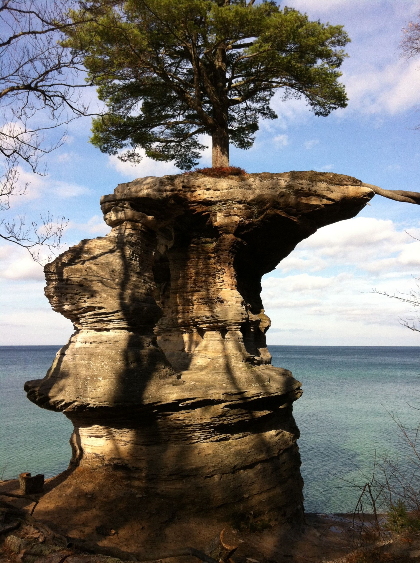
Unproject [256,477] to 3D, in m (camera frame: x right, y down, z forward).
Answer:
(1.02, 4.34, 8.77)

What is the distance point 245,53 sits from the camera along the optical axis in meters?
11.5

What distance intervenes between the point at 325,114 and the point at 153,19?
5.83m

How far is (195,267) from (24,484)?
6.49 meters

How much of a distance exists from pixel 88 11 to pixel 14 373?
191 ft

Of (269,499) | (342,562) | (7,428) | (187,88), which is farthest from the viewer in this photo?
(7,428)

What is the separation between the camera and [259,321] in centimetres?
1198

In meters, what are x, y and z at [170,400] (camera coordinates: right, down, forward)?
(-0.78, 2.39, 7.94)

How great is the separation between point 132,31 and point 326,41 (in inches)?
216

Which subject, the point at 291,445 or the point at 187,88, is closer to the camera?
the point at 291,445

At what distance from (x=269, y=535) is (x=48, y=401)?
5.51 m

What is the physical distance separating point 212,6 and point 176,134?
444 cm

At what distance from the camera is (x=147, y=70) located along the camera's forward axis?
1148 centimetres

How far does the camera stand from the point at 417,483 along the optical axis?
1586 cm

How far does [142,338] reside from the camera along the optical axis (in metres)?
8.45

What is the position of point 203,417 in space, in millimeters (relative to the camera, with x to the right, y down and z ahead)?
(-139, 2815, 8180)

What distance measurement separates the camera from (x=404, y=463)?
18000 mm

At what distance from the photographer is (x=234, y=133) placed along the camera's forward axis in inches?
573

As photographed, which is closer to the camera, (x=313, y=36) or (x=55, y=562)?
(x=55, y=562)

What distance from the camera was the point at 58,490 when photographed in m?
8.14

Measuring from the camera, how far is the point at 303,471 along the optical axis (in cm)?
1802

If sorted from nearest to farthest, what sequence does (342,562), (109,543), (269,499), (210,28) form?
(342,562), (109,543), (269,499), (210,28)
